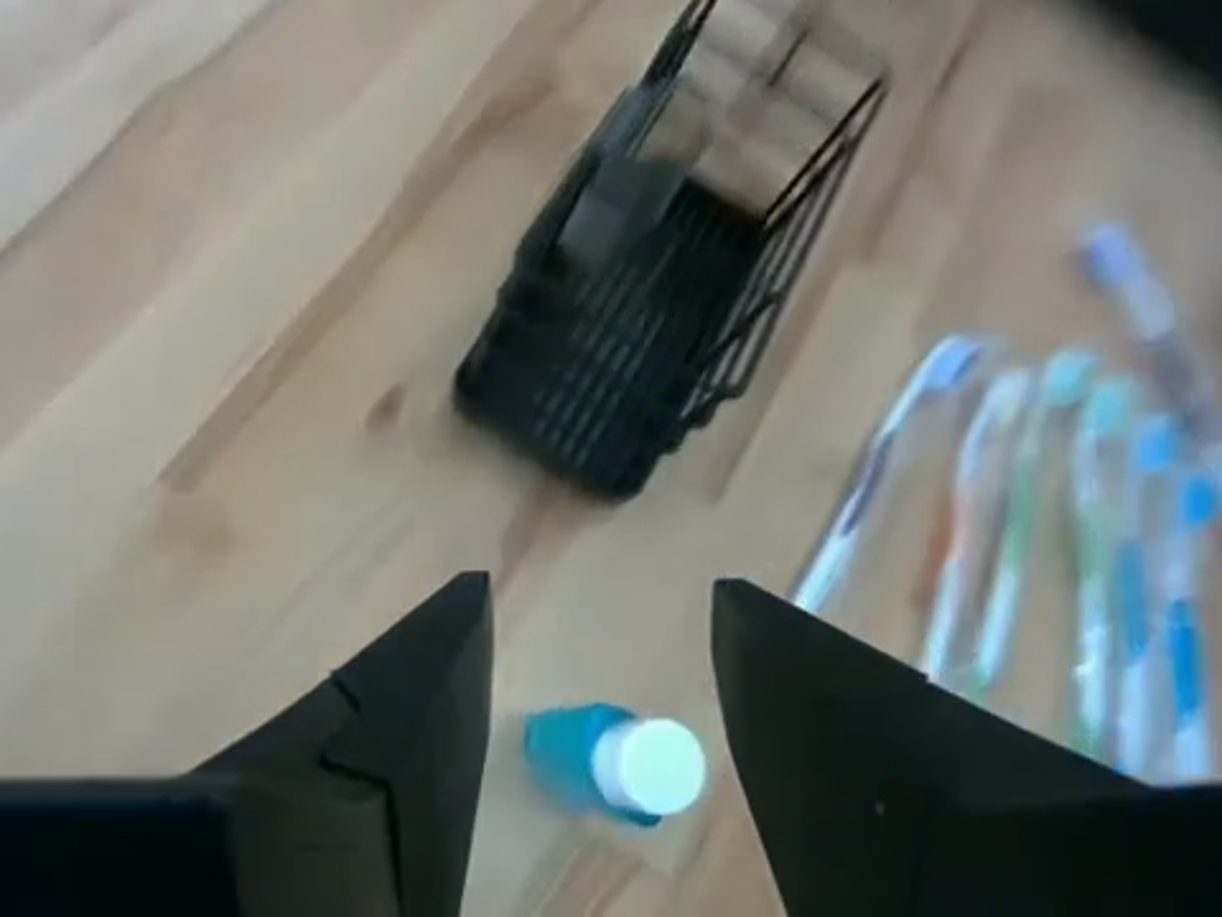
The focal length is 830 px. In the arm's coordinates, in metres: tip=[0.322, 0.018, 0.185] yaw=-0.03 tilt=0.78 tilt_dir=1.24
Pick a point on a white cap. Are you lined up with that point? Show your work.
White cap: at (650, 765)
Spot straight below the gripper: (404, 727)
Gap right in the picture: about 0.050 m
Gap up in the picture: about -0.015 m
Picture right, in the arm's axes = (cos(yaw), sin(yaw)) = (cos(-0.03), sin(-0.03)) = (1.000, -0.030)
Picture up, in the arm's axes = (-sin(yaw), cos(yaw)) = (0.030, 1.000)
Move = gap right * picture right + gap up * picture up = 0.050 * (1.000, -0.030) + (-0.015) * (0.030, 1.000) = (0.050, -0.017) m
Target = tip + move = (0.322, 0.018) + (0.050, -0.017) = (0.372, 0.001) m
Distance to move = sqrt(0.050^2 + (-0.017)^2) = 0.053 m
Lined up (within 0.02 m)? 0.053 >= 0.02, so no
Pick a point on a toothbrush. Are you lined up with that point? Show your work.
Toothbrush: at (943, 370)
Spot straight below the gripper: (404, 727)
Gap right in the picture: about 0.234 m
Gap up in the picture: about 0.159 m
Picture right, in the arm's axes = (cos(yaw), sin(yaw)) = (cos(-0.03), sin(-0.03)) = (1.000, -0.030)
Picture up, in the arm's axes = (-sin(yaw), cos(yaw)) = (0.030, 1.000)
Move = gap right * picture right + gap up * picture up = 0.234 * (1.000, -0.030) + 0.159 * (0.030, 1.000) = (0.239, 0.152) m
Target = tip + move = (0.322, 0.018) + (0.239, 0.152) = (0.561, 0.170) m
Distance to move = sqrt(0.239^2 + 0.152^2) = 0.283 m
Lined up (within 0.02 m)? 0.283 >= 0.02, so no
